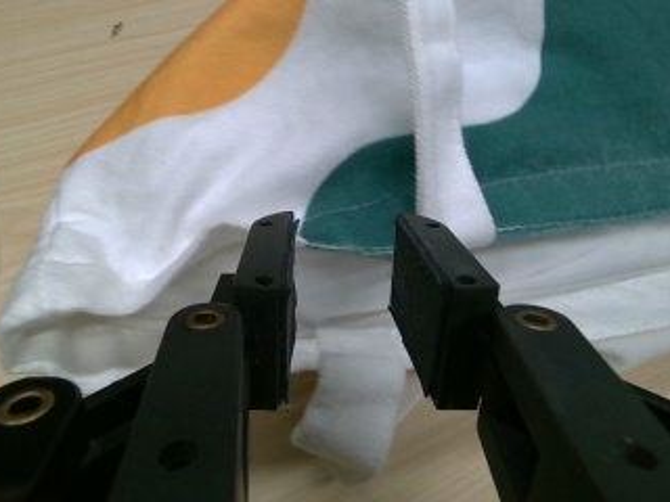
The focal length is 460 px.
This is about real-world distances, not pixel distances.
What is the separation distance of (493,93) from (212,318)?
135 millimetres

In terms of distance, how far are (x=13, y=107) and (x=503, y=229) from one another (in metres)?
0.250

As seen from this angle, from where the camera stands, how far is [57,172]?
211mm

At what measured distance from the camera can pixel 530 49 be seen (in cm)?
17.3

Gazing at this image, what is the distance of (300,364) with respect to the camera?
119 millimetres

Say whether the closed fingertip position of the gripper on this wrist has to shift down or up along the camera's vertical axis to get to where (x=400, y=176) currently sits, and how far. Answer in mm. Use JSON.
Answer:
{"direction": "up", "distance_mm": 26}

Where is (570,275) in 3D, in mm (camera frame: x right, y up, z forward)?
(85, -9, 167)

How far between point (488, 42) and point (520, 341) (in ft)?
0.456

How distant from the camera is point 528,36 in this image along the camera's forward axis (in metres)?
0.173

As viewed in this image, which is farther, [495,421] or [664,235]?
[664,235]

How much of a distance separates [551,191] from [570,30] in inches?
2.63

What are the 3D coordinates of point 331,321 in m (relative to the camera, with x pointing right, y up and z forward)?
(-0.001, -0.022, 0.141)

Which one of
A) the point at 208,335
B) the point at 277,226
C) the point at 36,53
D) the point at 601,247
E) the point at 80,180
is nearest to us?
the point at 208,335

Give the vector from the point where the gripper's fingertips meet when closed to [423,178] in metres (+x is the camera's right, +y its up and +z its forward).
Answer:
(0.019, 0.021, 0.011)

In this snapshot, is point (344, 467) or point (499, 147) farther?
point (499, 147)

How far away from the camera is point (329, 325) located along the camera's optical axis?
0.138 meters

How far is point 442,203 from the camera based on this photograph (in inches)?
5.06

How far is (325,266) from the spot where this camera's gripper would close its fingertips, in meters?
0.029

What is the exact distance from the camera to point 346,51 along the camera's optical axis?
0.531ft

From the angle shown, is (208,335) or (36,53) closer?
(208,335)

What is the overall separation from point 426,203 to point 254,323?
62 mm

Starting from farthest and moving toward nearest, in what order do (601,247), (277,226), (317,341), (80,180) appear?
(601,247), (80,180), (317,341), (277,226)

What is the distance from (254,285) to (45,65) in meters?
0.256

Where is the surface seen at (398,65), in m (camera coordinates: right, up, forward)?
(0.022, 0.065, 0.160)

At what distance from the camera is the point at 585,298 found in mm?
164

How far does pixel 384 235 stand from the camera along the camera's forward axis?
0.139m

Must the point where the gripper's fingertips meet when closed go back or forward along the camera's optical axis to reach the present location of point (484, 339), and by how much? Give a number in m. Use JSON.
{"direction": "back", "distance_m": 0.030}
